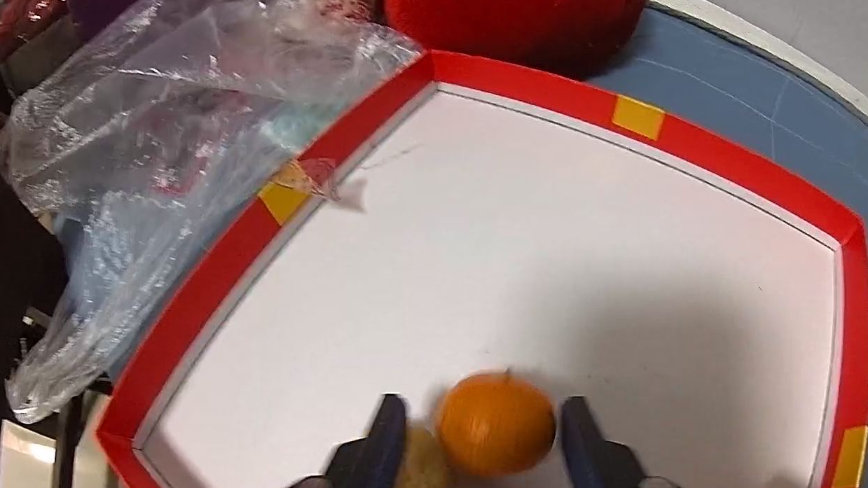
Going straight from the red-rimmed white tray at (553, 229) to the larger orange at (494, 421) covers 0.101 metres.
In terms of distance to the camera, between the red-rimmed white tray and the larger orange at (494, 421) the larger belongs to the red-rimmed white tray.
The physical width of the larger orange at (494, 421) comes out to 0.034 metres.
